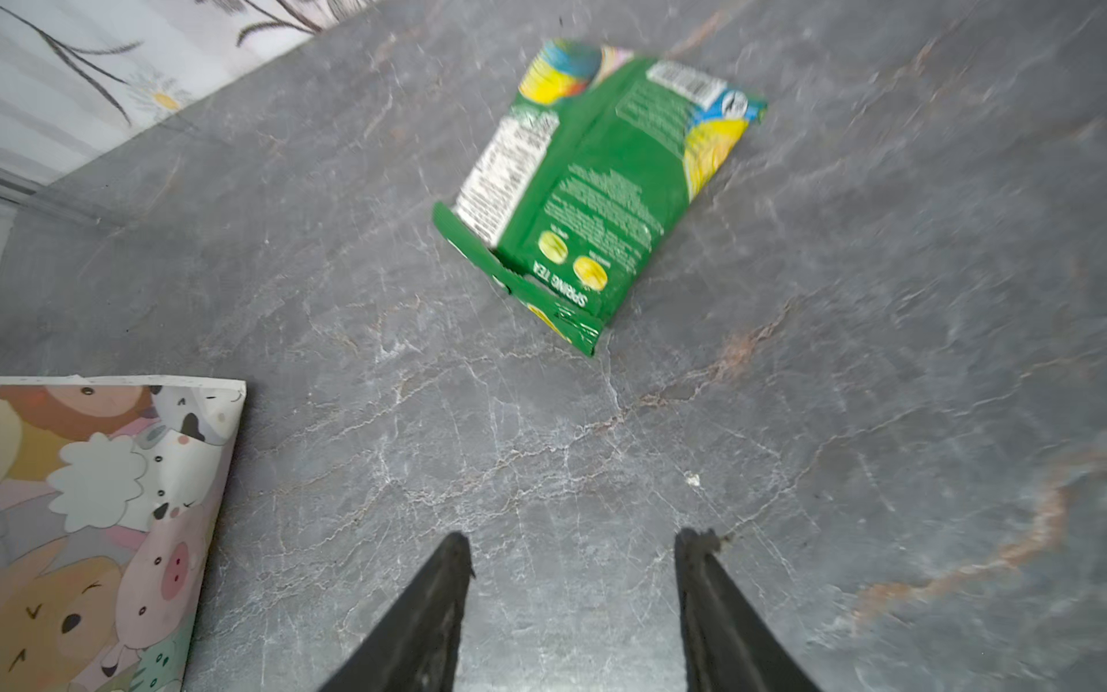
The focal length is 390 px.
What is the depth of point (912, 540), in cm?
14.8
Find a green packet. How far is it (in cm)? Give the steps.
Pixel: (620, 131)
Endpoints: (504, 288), (667, 60)
Size in the image = √((667 − 504)² + (288 − 60)²) = 280 px
Actual size ≈ 13.6 cm
Depth = focal length × actual size / size in the image = 390 × 13.6 / 280 = 18.9 cm
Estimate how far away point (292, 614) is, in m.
0.236
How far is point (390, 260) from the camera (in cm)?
27.2
